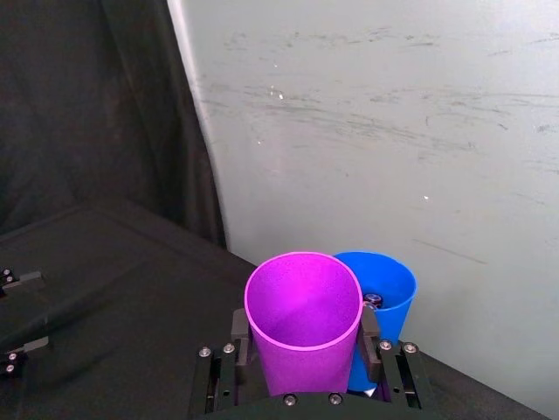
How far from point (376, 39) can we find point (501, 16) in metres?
0.164

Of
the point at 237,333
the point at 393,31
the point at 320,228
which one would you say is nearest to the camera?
the point at 237,333

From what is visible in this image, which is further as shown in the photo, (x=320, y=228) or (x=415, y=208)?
(x=320, y=228)

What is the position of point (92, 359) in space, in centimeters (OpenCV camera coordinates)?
(-21.6, 17.2, 39.5)

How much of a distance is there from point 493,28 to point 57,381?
648mm

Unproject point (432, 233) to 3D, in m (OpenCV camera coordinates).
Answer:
(0.264, 0.039, 0.587)

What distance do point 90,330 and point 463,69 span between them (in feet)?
1.937

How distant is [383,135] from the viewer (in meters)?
0.574

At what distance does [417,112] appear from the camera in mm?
518

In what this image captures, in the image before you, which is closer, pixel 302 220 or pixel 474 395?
pixel 474 395

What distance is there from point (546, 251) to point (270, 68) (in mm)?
558

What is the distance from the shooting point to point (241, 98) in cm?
78.0

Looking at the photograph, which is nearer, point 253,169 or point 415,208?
point 415,208

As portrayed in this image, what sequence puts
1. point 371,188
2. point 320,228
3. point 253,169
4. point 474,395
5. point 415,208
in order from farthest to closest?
point 253,169
point 320,228
point 371,188
point 415,208
point 474,395

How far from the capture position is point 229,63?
29.89 inches

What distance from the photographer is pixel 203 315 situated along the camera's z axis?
442 mm

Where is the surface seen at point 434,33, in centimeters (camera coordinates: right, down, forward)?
(20.9, -23.7, 45.7)

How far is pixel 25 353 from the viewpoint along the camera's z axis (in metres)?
0.298

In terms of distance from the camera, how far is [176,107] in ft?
2.762

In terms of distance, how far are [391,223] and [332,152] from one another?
0.573ft

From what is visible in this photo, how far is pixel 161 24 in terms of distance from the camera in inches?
29.85

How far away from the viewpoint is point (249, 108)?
775 mm

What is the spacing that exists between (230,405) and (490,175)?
498mm
